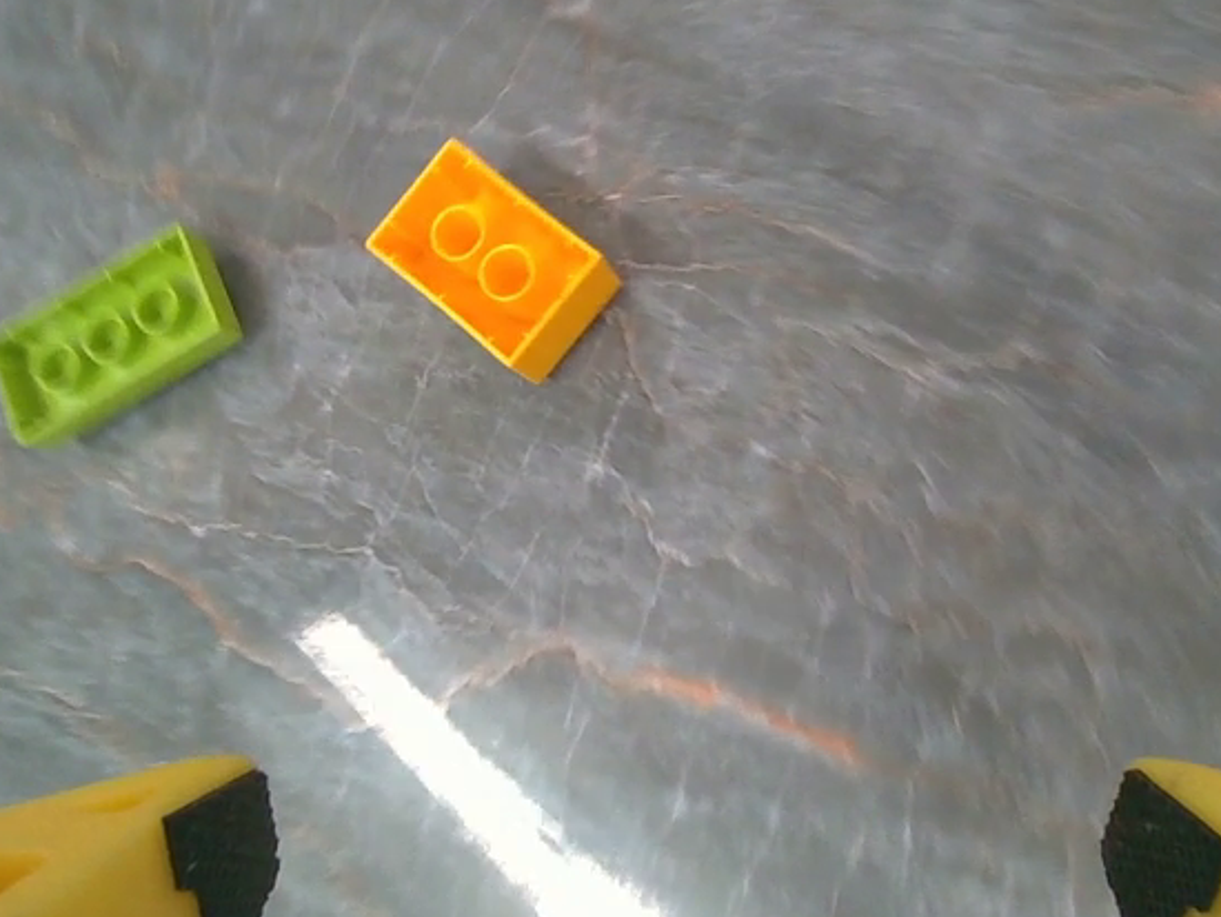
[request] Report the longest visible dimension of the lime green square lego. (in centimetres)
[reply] About 6.6 centimetres, I think.
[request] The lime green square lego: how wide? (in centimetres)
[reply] 3.4 centimetres, roughly.
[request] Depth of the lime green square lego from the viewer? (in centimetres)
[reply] About 22.6 centimetres from the camera.
